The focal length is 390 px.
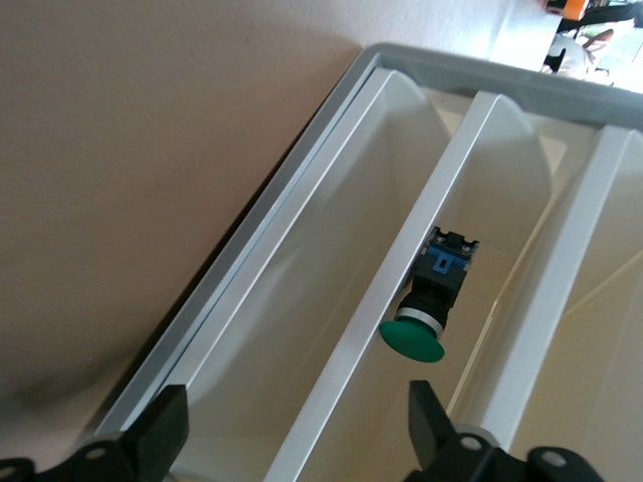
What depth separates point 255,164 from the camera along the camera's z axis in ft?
0.666

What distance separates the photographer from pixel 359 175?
24.9cm

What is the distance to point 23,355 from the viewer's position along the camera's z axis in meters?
0.137

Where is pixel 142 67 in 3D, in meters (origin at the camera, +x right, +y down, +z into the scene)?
(-0.062, -0.060, 0.131)

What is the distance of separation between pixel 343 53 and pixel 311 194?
90 millimetres

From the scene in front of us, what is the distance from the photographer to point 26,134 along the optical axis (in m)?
0.110

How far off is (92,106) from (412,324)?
152 mm

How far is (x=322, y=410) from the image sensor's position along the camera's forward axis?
16.0cm

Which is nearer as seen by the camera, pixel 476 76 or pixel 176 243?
pixel 176 243

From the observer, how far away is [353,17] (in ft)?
0.733

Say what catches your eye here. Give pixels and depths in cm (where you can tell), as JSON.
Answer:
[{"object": "drawer", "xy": [301, 301]}, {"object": "green button", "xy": [426, 301], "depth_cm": 18.9}]

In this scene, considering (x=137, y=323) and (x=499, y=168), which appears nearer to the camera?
(x=137, y=323)

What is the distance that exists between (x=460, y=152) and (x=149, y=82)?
0.148 m

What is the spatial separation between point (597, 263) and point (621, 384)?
0.294 ft

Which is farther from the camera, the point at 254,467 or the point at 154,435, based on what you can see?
the point at 254,467

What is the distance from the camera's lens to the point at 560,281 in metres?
0.163

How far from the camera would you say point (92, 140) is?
0.126m

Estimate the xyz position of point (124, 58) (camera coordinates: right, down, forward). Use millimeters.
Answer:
(-65, -60, 124)
